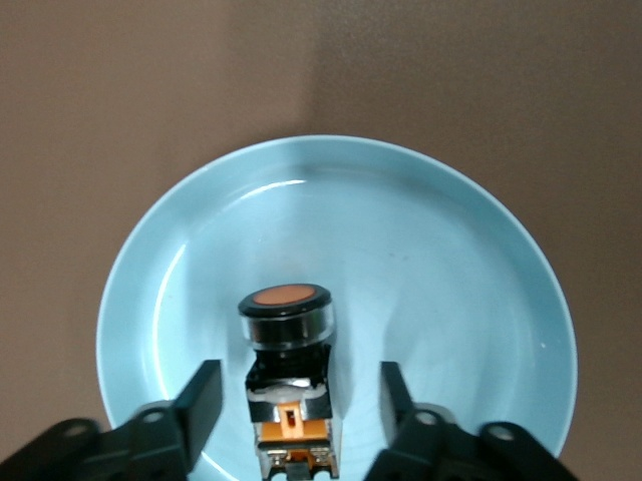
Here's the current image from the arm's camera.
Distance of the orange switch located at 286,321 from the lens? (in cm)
12.8 cm.
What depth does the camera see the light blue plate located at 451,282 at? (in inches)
5.9 in or so.
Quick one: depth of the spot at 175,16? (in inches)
The spot at 175,16 sits about 6.0 in away.
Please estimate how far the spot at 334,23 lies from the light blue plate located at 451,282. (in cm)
Approximately 10.8 cm.
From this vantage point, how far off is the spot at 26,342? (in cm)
The depth is 18.3 cm.
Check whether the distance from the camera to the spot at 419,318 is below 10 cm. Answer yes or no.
No.
